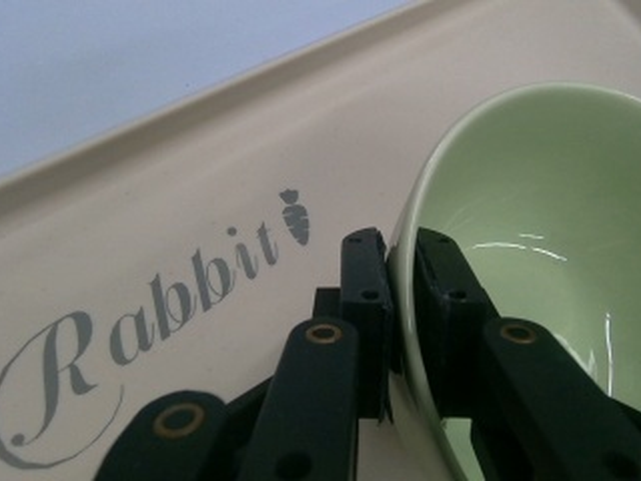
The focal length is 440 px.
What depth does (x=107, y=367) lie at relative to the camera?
0.118 meters

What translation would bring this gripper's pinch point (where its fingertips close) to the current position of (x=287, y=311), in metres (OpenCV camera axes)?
(-0.028, 0.014, 0.022)

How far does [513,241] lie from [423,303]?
8.2cm

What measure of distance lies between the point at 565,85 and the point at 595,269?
0.073 metres

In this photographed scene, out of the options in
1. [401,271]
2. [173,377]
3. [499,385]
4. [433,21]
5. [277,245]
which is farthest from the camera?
[433,21]

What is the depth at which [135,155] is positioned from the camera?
136 millimetres

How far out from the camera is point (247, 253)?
13.8cm

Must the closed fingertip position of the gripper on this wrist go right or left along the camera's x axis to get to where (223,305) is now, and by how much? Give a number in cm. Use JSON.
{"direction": "left", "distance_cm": 4.6}

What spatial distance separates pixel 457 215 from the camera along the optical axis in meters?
0.136

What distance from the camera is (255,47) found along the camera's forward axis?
6.70 inches

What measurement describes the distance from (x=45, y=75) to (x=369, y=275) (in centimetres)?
13.0

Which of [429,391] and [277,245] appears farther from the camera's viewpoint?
[277,245]

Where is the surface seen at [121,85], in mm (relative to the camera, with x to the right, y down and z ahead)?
(-67, -52, 151)

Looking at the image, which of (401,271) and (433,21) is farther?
(433,21)

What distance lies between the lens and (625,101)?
9.2cm

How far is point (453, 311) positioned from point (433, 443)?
0.021 meters

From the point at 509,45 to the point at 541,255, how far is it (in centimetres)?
11.8

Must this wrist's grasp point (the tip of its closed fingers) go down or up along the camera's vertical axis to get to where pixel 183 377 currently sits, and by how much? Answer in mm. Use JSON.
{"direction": "down", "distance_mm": 30}

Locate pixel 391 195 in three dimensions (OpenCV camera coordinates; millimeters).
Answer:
(26, -17, 158)

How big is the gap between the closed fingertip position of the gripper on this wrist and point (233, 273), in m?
0.049

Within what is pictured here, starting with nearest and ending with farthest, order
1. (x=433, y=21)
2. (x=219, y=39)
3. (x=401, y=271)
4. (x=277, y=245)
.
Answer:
(x=401, y=271) → (x=277, y=245) → (x=219, y=39) → (x=433, y=21)

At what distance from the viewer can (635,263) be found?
0.122m

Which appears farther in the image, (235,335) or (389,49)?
(389,49)

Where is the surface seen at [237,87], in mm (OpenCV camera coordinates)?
(-27, -51, 147)

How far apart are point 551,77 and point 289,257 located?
0.164 m

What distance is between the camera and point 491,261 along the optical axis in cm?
14.7

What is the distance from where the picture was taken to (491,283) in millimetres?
145
